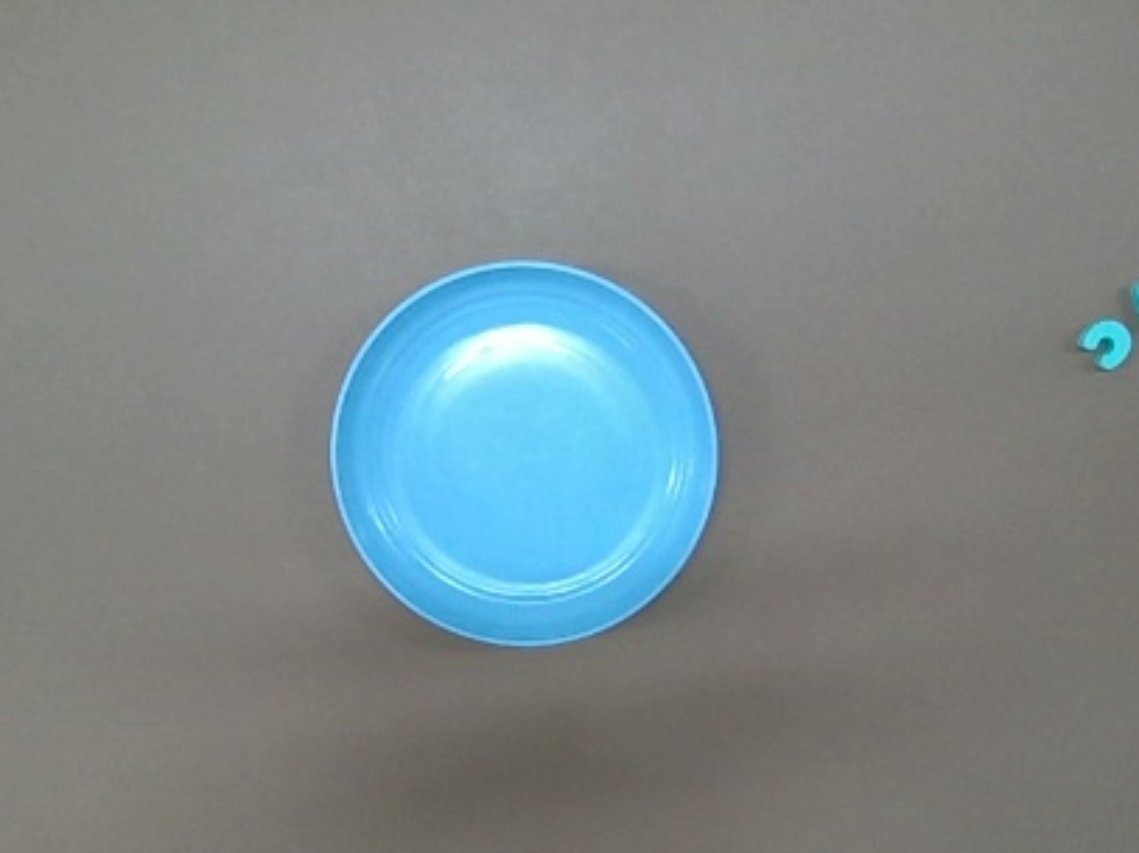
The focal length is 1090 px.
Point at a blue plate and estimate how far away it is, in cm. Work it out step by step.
Position in the image: (524, 418)
Opposite edges: (331, 454), (715, 454)
Size in the image = 715 - 331 = 384 px
Actual size ~ 19.6 cm
Depth = focal length * actual size / size in the image = 1090 * 19.6 / 384 = 55.6 cm
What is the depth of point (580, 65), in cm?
54.1
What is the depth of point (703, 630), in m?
0.60
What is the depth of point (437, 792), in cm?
61.4
